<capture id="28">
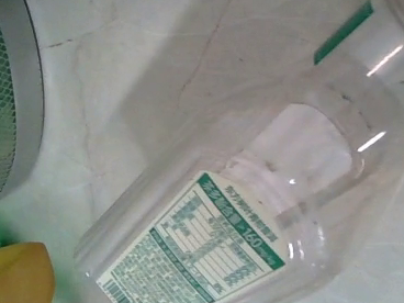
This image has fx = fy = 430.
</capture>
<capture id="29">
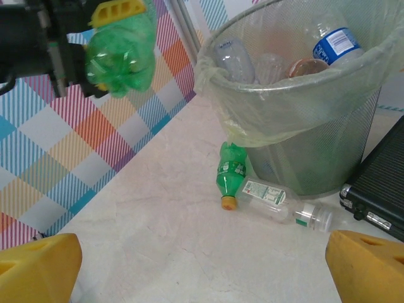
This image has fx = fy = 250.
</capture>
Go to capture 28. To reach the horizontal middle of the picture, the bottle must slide left.
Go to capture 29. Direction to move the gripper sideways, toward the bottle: right.
